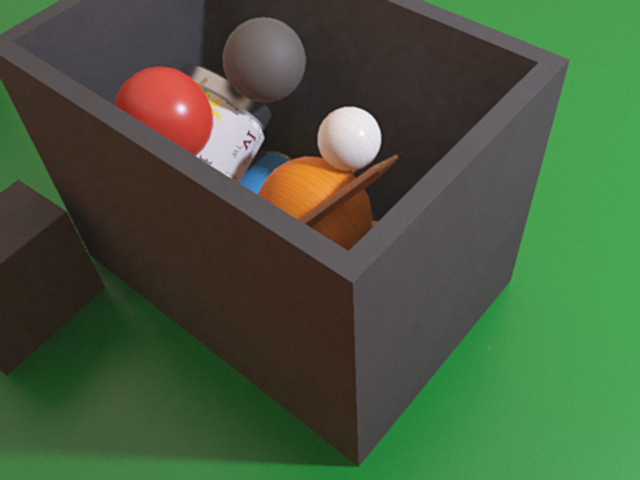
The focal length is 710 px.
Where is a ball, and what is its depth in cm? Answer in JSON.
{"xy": [349, 139], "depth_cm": 44.4}
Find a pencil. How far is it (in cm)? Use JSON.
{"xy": [349, 191], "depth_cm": 44.2}
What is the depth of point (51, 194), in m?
0.669
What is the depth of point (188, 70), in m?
0.511
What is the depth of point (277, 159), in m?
0.603
